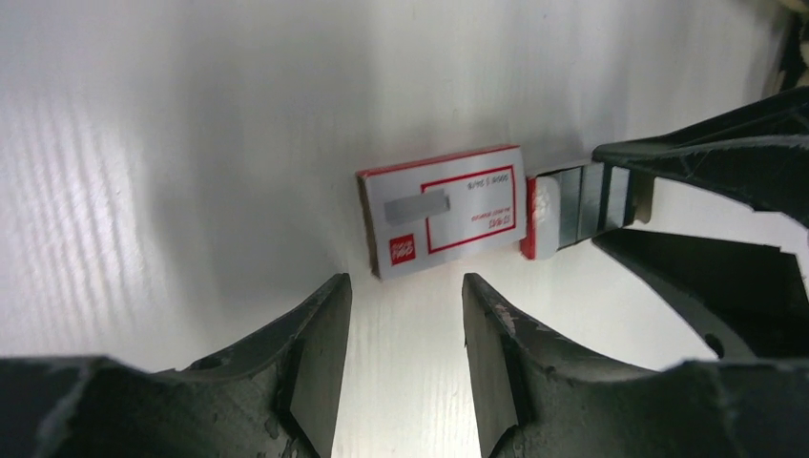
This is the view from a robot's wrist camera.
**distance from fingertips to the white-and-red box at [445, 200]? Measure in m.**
0.033

